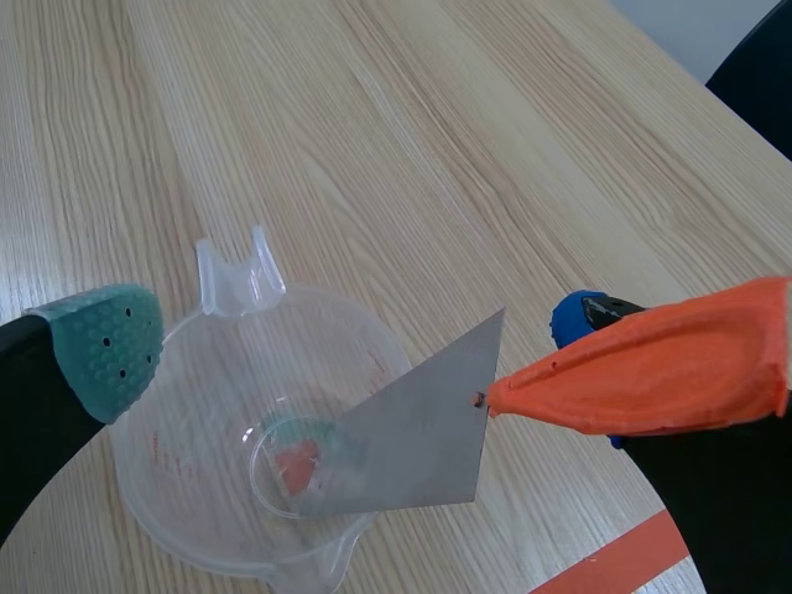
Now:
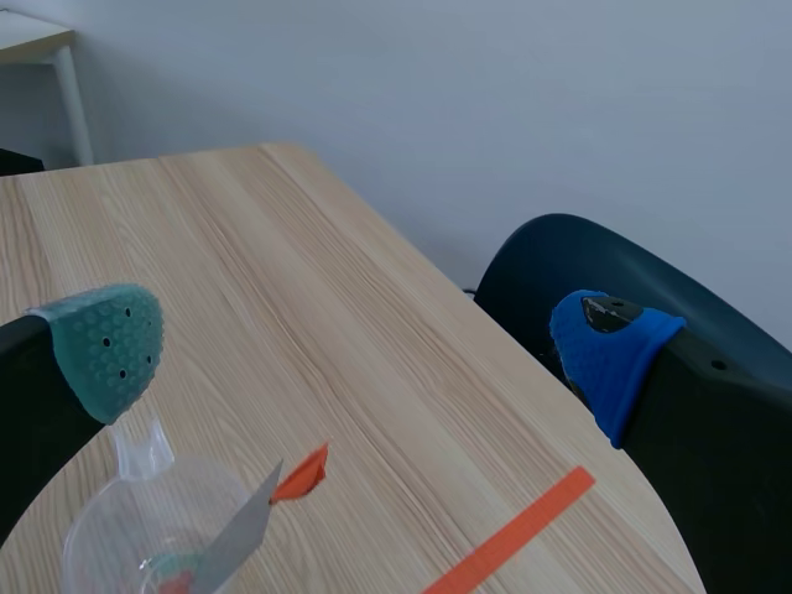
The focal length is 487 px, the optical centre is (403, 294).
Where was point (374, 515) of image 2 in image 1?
hidden
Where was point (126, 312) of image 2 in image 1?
on the gripper
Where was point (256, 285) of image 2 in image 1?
[395, 60]
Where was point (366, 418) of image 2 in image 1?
[558, 255]
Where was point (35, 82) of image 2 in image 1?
out of view
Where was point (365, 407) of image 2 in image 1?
[556, 239]
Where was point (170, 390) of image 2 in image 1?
[283, 195]
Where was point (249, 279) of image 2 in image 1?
[385, 51]
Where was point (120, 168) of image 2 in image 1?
out of view
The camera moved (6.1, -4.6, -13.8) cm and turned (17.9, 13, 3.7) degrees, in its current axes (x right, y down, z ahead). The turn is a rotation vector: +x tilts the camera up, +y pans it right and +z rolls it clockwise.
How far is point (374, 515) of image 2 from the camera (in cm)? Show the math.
In image 1: hidden, so can't triangulate
Estimated depth ≈ 37.6 cm
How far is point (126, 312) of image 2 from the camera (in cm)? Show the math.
In image 1: it moves with the camera, so can't triangulate
Estimated depth ≈ 9.7 cm
